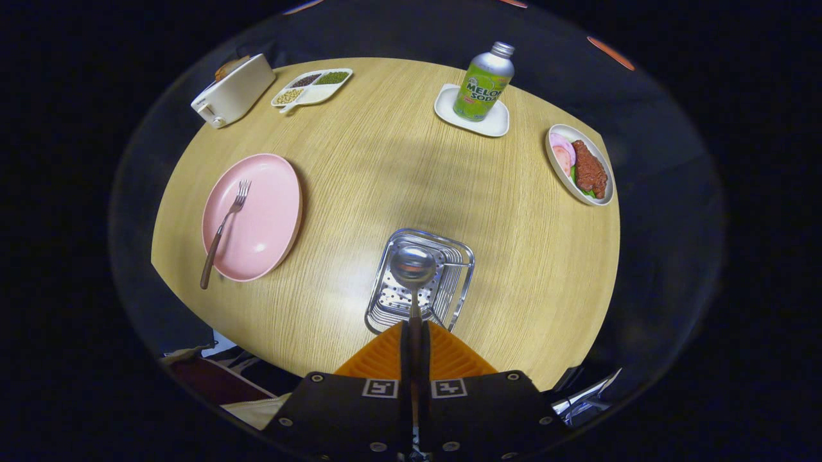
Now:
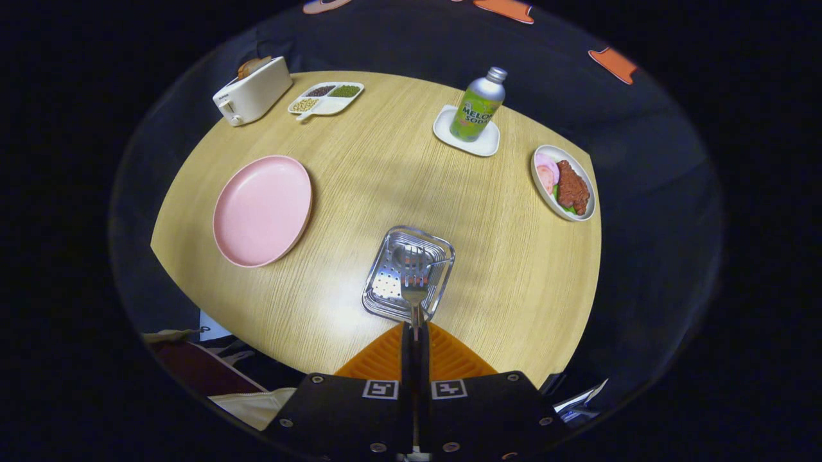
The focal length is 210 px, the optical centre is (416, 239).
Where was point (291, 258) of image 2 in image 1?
[287, 267]
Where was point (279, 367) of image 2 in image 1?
[290, 378]
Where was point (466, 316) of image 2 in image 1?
[484, 317]
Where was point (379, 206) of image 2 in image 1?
[380, 200]
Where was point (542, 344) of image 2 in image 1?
[563, 339]
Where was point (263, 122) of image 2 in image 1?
[246, 120]
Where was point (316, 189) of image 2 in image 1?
[306, 187]
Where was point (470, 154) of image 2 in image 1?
[478, 135]
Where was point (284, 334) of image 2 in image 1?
[291, 346]
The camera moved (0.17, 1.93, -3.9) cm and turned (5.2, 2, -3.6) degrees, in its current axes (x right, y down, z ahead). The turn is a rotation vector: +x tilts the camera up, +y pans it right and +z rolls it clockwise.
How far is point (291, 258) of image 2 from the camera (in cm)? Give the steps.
Match in image 1: (287, 267)
Lens distortion: too large to triangulate
Estimated depth ≈ 27.0 cm
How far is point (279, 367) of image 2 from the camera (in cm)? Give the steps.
Match in image 1: (290, 378)
Lens distortion: too large to triangulate
Estimated depth ≈ 22.5 cm
